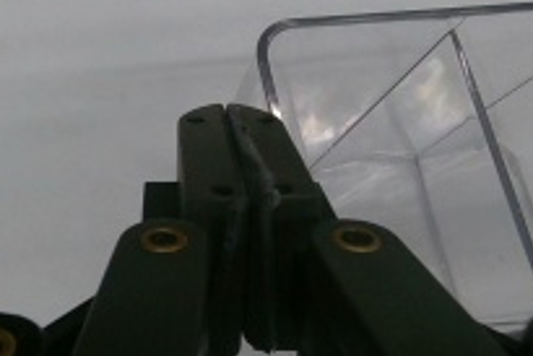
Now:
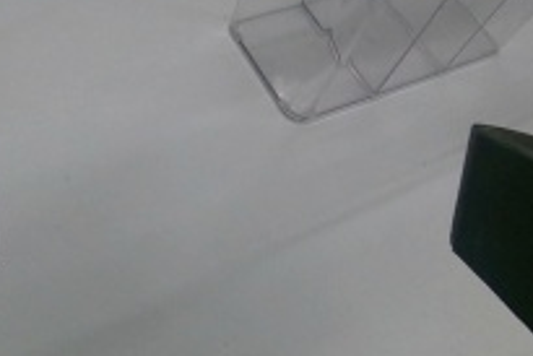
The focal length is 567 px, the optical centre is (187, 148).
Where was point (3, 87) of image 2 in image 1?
hidden
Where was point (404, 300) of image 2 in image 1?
out of view
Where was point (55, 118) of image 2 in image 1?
hidden
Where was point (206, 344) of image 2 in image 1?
out of view
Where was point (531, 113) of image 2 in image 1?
out of view
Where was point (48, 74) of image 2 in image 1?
hidden
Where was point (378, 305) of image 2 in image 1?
out of view
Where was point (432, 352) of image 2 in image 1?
out of view
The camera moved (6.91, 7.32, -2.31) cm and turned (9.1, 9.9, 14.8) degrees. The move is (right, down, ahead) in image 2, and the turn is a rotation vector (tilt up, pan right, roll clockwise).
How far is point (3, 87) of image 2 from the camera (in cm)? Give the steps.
Match in image 1: hidden, so can't triangulate
Depth ≈ 21.8 cm
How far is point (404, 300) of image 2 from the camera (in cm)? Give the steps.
Match in image 1: out of view, so can't triangulate
Depth ≈ 19.9 cm
